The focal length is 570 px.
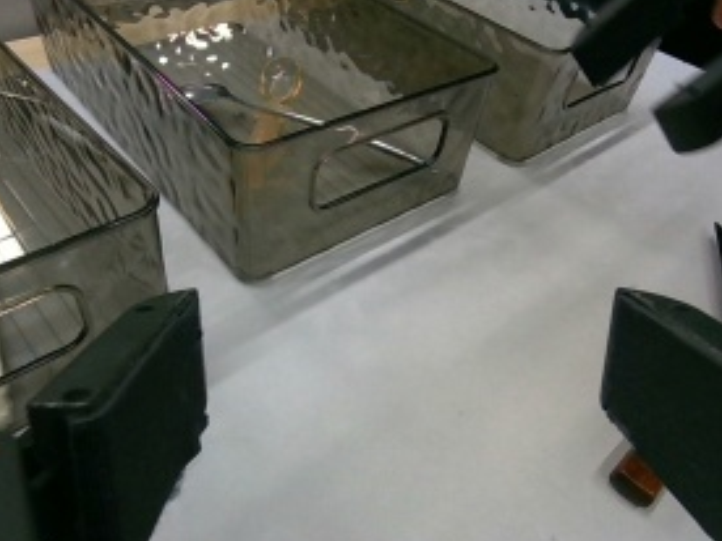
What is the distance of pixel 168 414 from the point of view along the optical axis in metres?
0.079

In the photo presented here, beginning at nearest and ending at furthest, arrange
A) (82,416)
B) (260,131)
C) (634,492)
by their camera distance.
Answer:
(82,416)
(634,492)
(260,131)

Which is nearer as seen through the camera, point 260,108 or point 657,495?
point 657,495

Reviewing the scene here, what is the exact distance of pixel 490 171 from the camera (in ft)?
1.176

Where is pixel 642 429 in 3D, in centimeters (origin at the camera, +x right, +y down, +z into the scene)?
(4.4, 2.5, 8.8)

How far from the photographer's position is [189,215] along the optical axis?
283 mm

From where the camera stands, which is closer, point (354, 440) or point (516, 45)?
point (354, 440)

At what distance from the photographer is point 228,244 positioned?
0.260 meters

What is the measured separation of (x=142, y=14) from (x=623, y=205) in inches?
14.13

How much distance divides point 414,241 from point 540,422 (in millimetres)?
114

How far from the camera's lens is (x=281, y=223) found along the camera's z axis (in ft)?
0.825

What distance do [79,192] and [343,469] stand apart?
16.7 cm

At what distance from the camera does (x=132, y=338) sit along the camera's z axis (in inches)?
3.07

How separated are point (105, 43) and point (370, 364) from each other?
20.3cm

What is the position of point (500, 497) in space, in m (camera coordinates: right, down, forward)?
(0.051, 0.084, 0.206)

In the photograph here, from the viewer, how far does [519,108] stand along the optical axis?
34.2 centimetres

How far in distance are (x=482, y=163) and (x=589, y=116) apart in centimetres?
9.5

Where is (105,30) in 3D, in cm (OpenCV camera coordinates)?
(-12.2, -11.5, 27.2)

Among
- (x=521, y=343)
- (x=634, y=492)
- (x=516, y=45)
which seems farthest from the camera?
(x=516, y=45)

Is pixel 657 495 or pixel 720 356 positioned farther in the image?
pixel 657 495

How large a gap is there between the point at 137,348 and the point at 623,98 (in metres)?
0.433

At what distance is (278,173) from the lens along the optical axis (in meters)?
0.230

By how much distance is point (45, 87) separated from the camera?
8.98 inches
